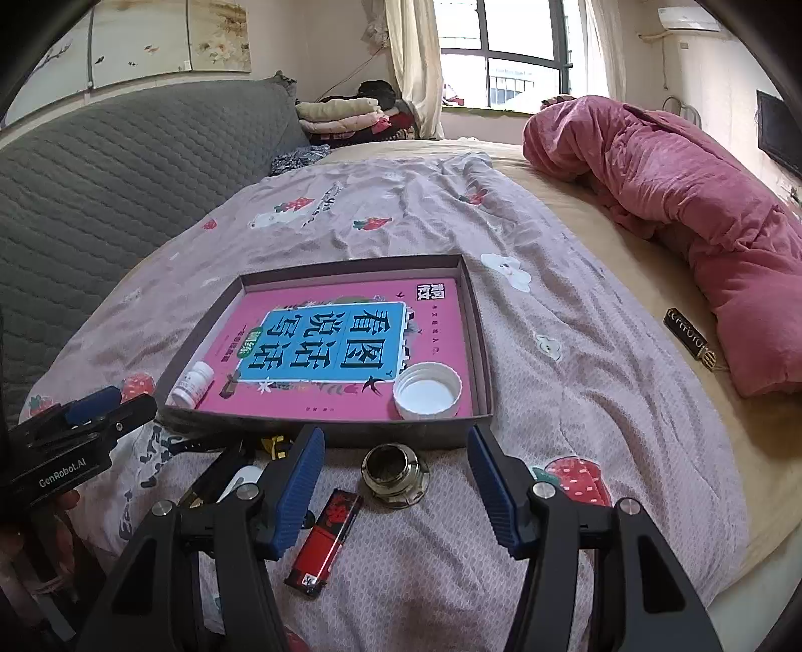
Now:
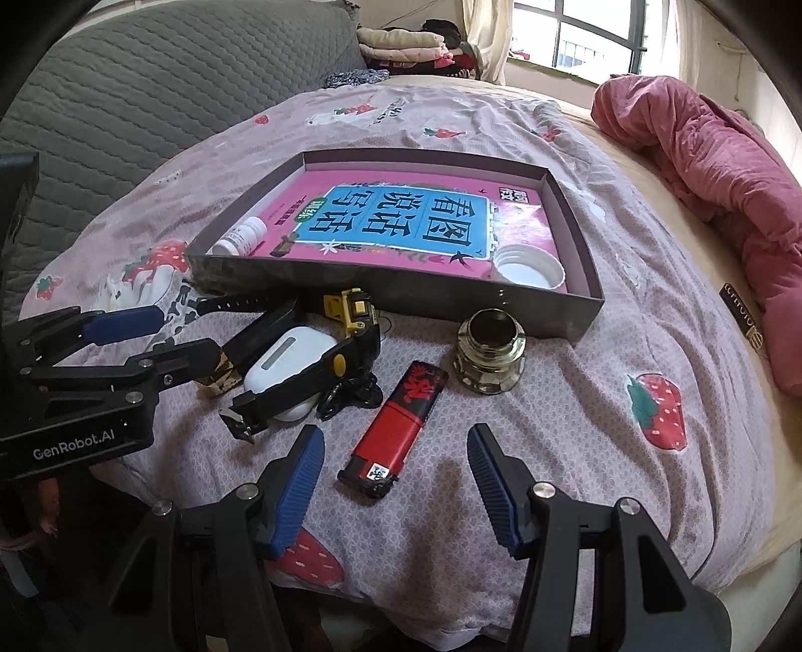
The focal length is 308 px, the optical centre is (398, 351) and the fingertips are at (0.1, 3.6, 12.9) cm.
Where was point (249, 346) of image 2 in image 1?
[209, 488]
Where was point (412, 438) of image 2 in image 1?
[333, 554]
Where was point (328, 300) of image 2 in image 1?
[265, 442]
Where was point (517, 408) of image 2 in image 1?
[420, 519]
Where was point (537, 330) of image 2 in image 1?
[444, 443]
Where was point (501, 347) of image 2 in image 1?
[393, 478]
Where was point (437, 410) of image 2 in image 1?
[355, 527]
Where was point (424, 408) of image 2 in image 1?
[342, 529]
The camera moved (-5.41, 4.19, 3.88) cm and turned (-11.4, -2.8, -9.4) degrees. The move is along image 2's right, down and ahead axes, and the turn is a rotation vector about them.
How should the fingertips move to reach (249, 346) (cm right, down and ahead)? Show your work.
In image 1: (209, 488)
Lens distortion: too large to triangulate
Depth by eye ≈ 17.0 cm
Right of the camera ≈ -8.9 cm
Down from the camera ≈ -0.3 cm
Offset = (right, down, depth) − fingertips = (-8.9, -0.3, 17.0) − (0.1, 3.6, 12.9) = (-9.0, -3.9, 4.1) cm
Between the fingers? no
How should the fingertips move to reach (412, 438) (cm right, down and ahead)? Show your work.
In image 1: (333, 554)
Lens distortion: too large to triangulate
Depth by eye ≈ 13.8 cm
Right of the camera = (x − centre x) × depth ÷ focal length = (412 − 398) × 13.8 ÷ 308 = 0.6 cm
Down from the camera = (y − centre y) × depth ÷ focal length = (438 − 351) × 13.8 ÷ 308 = 3.9 cm
Offset = (right, down, depth) − fingertips = (0.6, 3.9, 13.8) − (0.1, 3.6, 12.9) = (0.5, 0.3, 0.9) cm
Between the fingers? maybe
